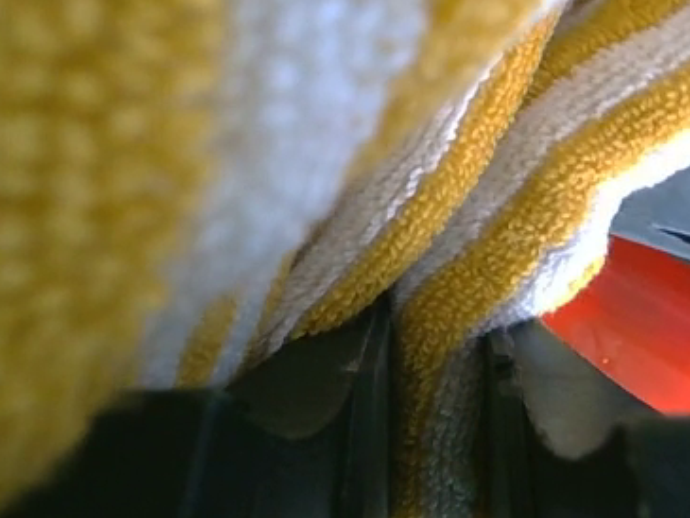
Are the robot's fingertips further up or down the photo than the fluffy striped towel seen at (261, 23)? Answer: Down.
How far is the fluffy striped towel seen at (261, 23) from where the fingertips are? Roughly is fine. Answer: Roughly 9cm.
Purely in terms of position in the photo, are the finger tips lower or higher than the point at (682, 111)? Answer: Lower.
